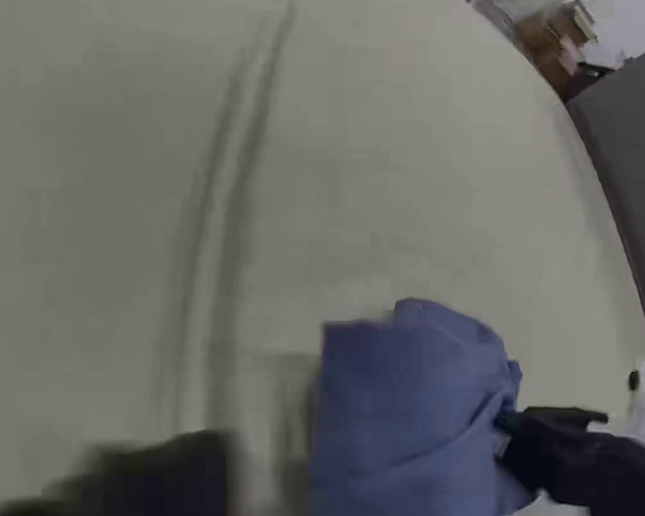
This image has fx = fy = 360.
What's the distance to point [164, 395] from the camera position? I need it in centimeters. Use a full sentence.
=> Point [164, 395] lies at roughly 15.8 centimeters from the camera.
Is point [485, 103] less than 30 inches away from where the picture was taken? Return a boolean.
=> True
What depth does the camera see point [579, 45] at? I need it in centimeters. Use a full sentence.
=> Relative to the camera, point [579, 45] sits at a depth of 426.0 centimeters.
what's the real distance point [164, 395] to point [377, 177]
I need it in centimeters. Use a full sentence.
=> As the crow flies, point [164, 395] to point [377, 177] is 23.2 centimeters.
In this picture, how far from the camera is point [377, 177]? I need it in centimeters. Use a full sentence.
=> Looking through the camera, point [377, 177] is about 30.4 centimeters away.
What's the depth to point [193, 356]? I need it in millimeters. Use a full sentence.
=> Looking through the camera, point [193, 356] is about 173 millimeters away.
